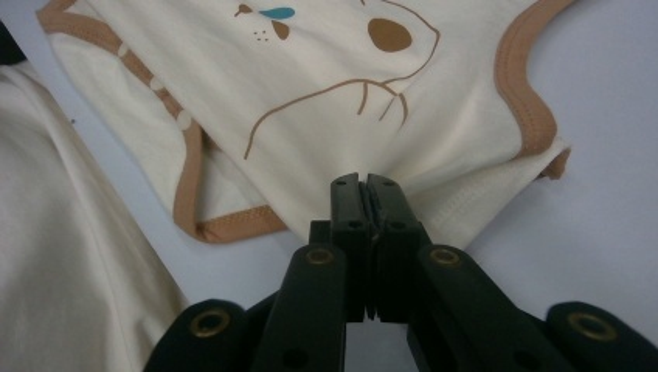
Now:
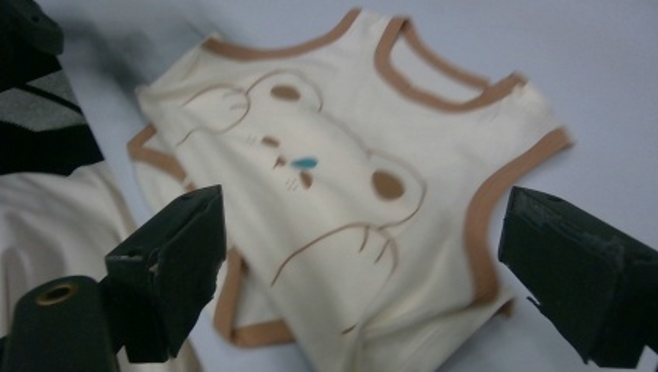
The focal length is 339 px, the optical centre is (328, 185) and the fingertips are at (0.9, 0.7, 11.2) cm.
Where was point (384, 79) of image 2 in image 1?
out of view
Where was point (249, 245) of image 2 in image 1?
[207, 110]
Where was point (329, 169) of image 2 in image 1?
[312, 18]
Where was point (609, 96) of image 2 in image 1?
out of view
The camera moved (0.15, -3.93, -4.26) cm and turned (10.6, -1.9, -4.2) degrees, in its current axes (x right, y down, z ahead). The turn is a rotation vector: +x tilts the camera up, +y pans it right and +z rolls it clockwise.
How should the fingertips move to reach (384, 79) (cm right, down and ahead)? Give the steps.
Same point in image 1: out of view, so can't triangulate
Estimated depth ≈ 26.8 cm
Right of the camera = (x - centre x) * depth / focal length = (384 - 328) * 26.8 / 339 = 4.4 cm
Down from the camera = (y - centre y) * depth / focal length = (79 - 185) * 26.8 / 339 = -8.4 cm
Offset = (right, down, depth) - fingertips = (4.4, -8.4, 26.8) - (0.9, 0.7, 11.2) = (3.5, -9.1, 15.6) cm
Would closing now pinch that exact spot? no
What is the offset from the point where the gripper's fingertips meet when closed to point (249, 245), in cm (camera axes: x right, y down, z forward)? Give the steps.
Same point in image 1: (207, 110)
Lens distortion: small
Corrected for the turn = (207, 110) rotated by (-10.6, 1.9, 4.2) degrees = (226, 166)
Disparity in y = 166 - 245 = -79 px
Pixels from centre = 166 - 185 = -19 px
Depth = (focal length * move down - pixels from centre * move ahead) / disparity = (339 * (-3.93) - (-19) * (-4.26)) / (-79) = (-1332.27 - 80.94) / (-79) = -1413.21 / (-79) = 17.9 cm
Right of the camera = (x - centre x) * depth / focal length = (249 - 328) * 17.9 / 339 = -4.2 cm
Down from the camera = (y - centre y) * depth / focal length = (245 - 185) * 17.9 / 339 = 3.2 cm
Offset = (right, down, depth) - fingertips = (-4.2, 3.2, 17.9) - (0.9, 0.7, 11.2) = (-5.1, 2.5, 6.7) cm
Would closing now pinch that exact spot? no
